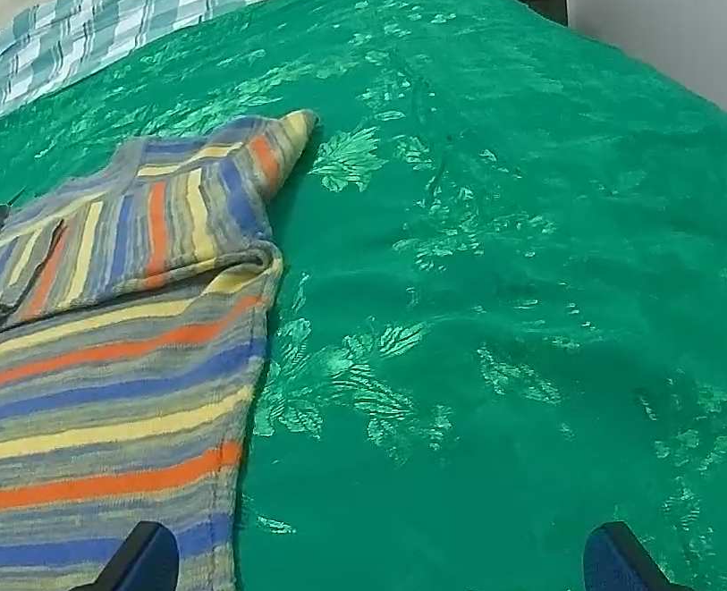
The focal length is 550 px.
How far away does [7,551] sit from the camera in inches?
6.62

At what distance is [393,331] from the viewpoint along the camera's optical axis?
219mm

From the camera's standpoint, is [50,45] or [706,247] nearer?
[706,247]

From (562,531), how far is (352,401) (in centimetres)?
8.7

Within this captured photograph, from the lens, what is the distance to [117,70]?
86.8 centimetres

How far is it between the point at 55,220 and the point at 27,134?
0.451 metres

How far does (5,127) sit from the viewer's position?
839 mm

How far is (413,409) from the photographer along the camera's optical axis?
187 mm

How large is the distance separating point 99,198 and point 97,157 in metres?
0.114

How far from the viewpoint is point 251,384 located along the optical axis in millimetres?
211

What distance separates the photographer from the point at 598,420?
16.5 centimetres

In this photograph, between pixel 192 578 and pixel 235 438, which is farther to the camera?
pixel 235 438

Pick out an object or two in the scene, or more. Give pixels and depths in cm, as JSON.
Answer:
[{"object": "sleeve", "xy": [156, 209], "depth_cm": 33.6}]

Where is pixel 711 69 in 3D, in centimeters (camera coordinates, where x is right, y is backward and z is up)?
(86.3, -111.5, 61.1)

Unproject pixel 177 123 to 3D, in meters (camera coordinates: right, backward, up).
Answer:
(-0.171, -0.478, 0.164)

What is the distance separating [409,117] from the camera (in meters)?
0.362

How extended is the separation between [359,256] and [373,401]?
0.286ft

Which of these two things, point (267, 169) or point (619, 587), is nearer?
point (619, 587)
